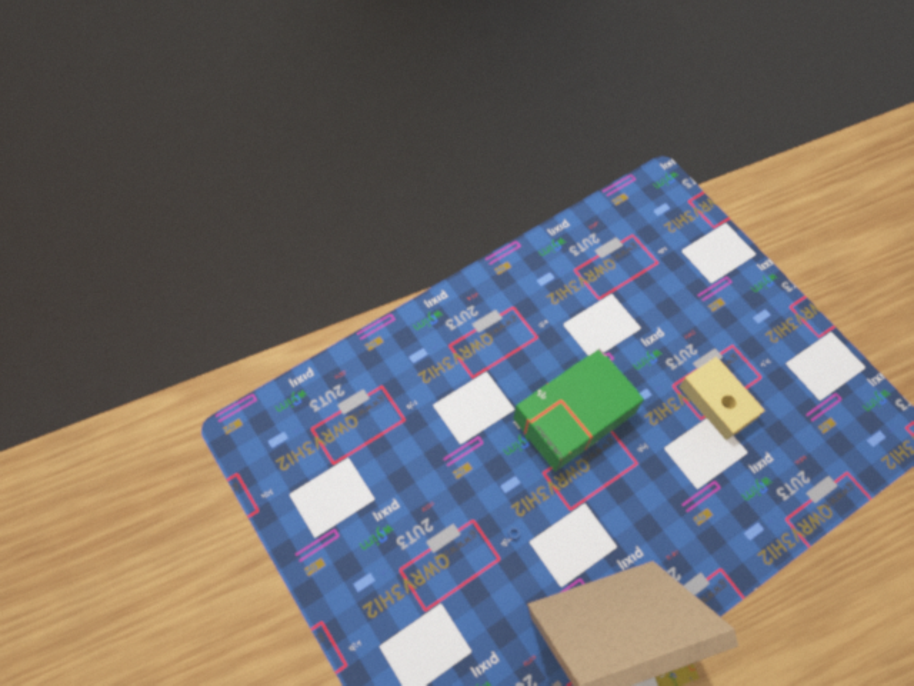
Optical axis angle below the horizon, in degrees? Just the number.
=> 64
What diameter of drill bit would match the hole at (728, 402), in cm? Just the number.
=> 1.4
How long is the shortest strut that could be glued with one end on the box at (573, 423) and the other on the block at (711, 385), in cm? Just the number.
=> 5.0
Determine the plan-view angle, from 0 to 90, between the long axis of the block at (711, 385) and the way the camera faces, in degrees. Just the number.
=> 35
